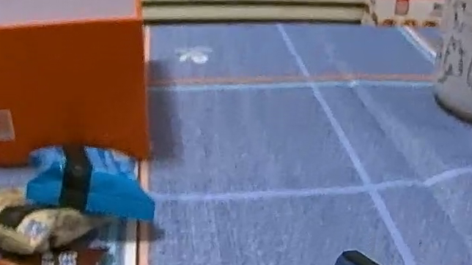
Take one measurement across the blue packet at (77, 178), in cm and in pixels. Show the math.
Physical span ≈ 6.0 cm
Opposite edges: (36, 173), (142, 187)
Span in the image = √((142 - 36)² + (187 - 173)²) = 107 px
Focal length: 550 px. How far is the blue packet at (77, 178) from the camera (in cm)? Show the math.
Depth = focal length × physical span / span in the image = 550 × 6.0 / 107 = 30.8 cm
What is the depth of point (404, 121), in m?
0.42
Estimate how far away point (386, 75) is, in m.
0.50
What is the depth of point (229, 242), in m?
0.31
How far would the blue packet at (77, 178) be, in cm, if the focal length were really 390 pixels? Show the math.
Depth = focal length × physical span / span in the image = 390 × 6.0 / 107 = 21.9 cm
